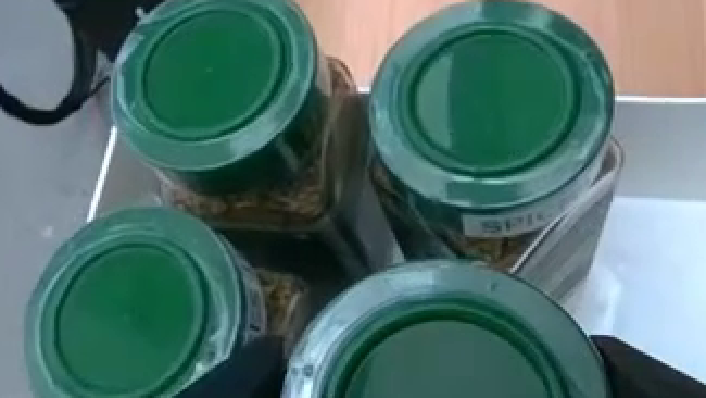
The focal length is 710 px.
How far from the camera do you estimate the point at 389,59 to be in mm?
134

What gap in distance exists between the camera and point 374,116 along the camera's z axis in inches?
5.16

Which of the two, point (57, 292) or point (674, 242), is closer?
point (57, 292)

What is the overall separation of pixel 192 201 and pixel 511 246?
0.213ft

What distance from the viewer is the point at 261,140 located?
13.4 cm

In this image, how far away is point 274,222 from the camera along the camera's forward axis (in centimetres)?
15.3

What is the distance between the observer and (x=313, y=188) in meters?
0.151

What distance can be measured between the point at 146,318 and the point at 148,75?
5.0cm

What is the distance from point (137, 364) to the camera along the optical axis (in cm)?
12.3

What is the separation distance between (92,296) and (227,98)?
45mm

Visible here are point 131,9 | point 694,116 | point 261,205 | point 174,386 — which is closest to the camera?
point 174,386

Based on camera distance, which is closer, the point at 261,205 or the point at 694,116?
the point at 261,205

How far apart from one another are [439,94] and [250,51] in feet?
0.130

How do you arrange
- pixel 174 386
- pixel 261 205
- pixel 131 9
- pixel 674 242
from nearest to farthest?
pixel 174 386 < pixel 261 205 < pixel 674 242 < pixel 131 9

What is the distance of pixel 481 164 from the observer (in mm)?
123

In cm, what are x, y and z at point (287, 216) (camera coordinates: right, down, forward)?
(-1.4, 0.4, 15.2)

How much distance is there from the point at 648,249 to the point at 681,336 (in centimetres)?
2.8

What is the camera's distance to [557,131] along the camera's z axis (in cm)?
12.2

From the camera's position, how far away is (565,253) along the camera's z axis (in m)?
0.164

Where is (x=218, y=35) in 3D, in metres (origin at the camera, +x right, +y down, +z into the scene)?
(-0.027, -0.033, 0.145)

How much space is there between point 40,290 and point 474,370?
8.6 cm

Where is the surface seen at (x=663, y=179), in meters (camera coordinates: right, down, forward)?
(0.095, -0.006, 0.212)

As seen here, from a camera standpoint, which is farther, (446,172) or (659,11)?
(659,11)
